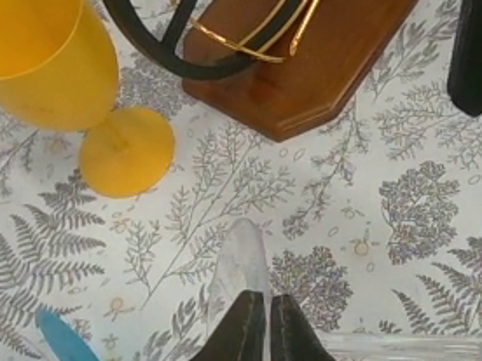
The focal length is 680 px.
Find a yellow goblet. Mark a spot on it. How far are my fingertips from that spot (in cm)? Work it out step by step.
Where the fingertips would meet: pixel (257, 307), depth ≈ 14.9 cm
Yellow goblet: pixel (20, 30), depth ≈ 40.0 cm
Ahead = object depth - fingertip depth = 40.0 - 14.9 = 25.1 cm
Right of the fingertips ≈ -14.7 cm
Down from the fingertips ≈ -13.2 cm
Total distance = sqrt(ahead^2 + right^2 + down^2) = sqrt(25.1^2 + (-14.7)^2 + (-13.2)^2) = 31.9 cm
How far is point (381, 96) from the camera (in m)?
0.48
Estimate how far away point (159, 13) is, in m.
0.55
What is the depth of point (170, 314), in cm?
45.4
